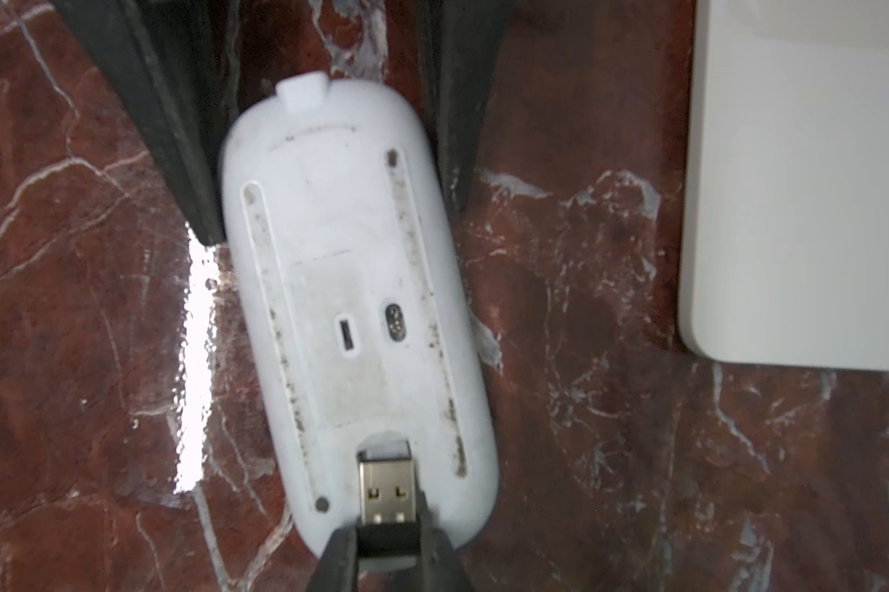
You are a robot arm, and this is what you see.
**Question:** Were the laptop near (842, 205) and the white mouse near (350, 256) swapped, would the camera then see the white mouse near (350, 256) to the right or left of the laptop near (842, 205)?
**Answer:** right

**Question:** To swap the places of the laptop near (842, 205) and the white mouse near (350, 256), which way in the image must the white mouse near (350, 256) move, right or left?
**Answer:** right

**Question:** With image rows numbered from the top starting at zero, is the row number of the wireless mouse receiver near (386, 494) larger than that of the laptop near (842, 205)?
**Answer:** yes

